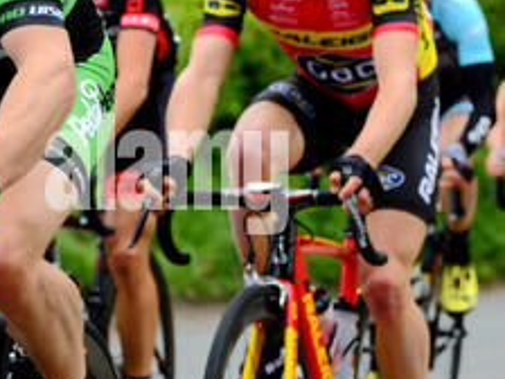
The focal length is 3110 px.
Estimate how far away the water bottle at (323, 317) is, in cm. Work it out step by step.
Opposite edges: (317, 287), (329, 349)
True size ≈ 19.9 cm
Apparent size = √((329 − 317)² + (349 − 287)²) = 63 px
Distance = focal length × true size ÷ apparent size = 3110 × 19.9 ÷ 63 = 982.4 cm
